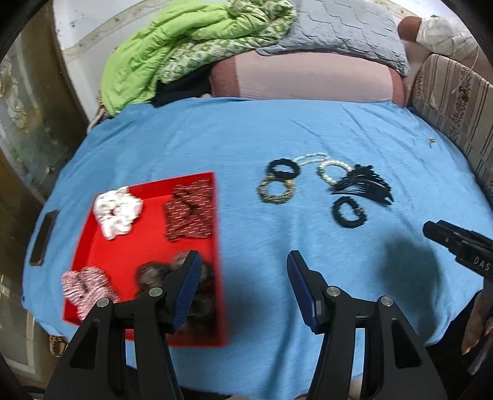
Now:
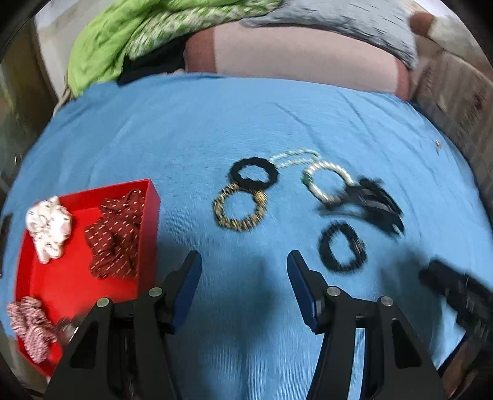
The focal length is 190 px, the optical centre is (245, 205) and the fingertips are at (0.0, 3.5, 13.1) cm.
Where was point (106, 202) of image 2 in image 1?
[179, 187]
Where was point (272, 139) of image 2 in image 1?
[293, 147]
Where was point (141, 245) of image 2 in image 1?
[213, 212]
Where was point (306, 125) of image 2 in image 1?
[317, 135]
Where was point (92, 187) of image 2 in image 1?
[162, 179]
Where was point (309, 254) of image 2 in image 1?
[326, 217]
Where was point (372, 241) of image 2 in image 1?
[370, 209]
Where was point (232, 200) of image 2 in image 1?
[271, 185]
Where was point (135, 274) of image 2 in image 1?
[208, 232]
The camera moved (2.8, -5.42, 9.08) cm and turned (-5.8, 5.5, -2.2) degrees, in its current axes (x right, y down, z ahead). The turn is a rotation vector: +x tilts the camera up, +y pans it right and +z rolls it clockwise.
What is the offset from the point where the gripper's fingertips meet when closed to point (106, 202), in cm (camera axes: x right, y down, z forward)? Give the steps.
Match in image 1: (179, 187)
Lens distortion: too large to triangulate
Depth by eye ≈ 16.0 cm
Right of the camera ≈ -14.5 cm
Down from the camera ≈ -0.3 cm
Offset = (right, down, depth) − fingertips = (-14.5, -0.3, 16.0) − (0.0, 3.5, 13.1) = (-14.5, -3.8, 2.9) cm
Between the fingers? no
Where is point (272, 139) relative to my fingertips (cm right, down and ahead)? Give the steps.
Match in image 1: (293, 147)
Lens distortion: too large to triangulate
Depth by eye ≈ 26.8 cm
Right of the camera ≈ 4.1 cm
Down from the camera ≈ -9.9 cm
Offset = (right, down, depth) − fingertips = (4.1, -9.9, 26.8) − (0.0, 3.5, 13.1) = (4.1, -13.4, 13.7) cm
Between the fingers? no
